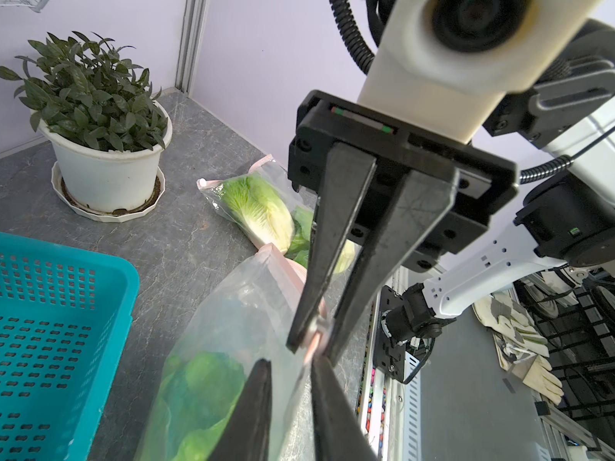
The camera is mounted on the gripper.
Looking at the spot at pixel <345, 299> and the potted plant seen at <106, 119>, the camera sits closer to the spot at pixel <345, 299>.
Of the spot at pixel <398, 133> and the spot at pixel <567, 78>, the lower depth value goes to the spot at pixel <398, 133>.
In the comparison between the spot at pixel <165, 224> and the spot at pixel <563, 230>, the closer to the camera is the spot at pixel <563, 230>.
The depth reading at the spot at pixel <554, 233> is 328 millimetres.
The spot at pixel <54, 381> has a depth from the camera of 282 millimetres.
